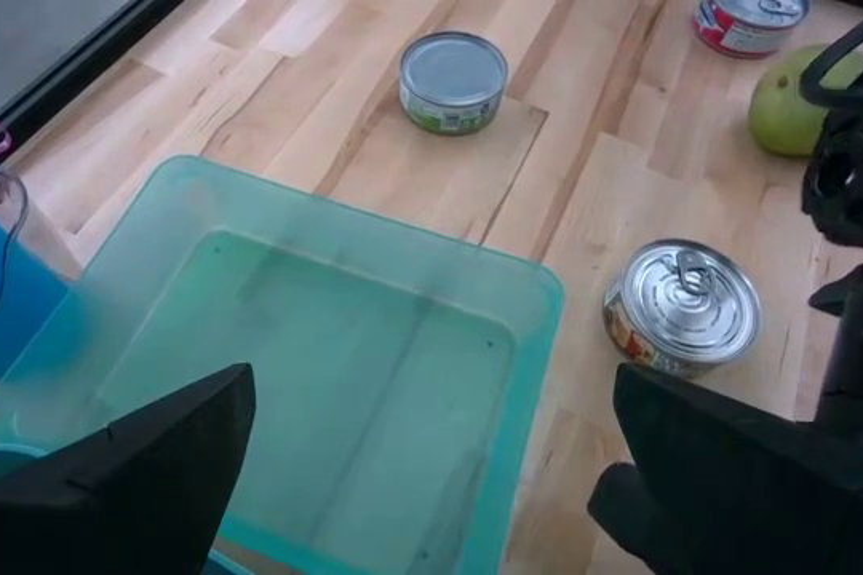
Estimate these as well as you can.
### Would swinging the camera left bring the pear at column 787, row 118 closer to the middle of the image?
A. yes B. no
B

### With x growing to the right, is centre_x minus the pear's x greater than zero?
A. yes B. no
B

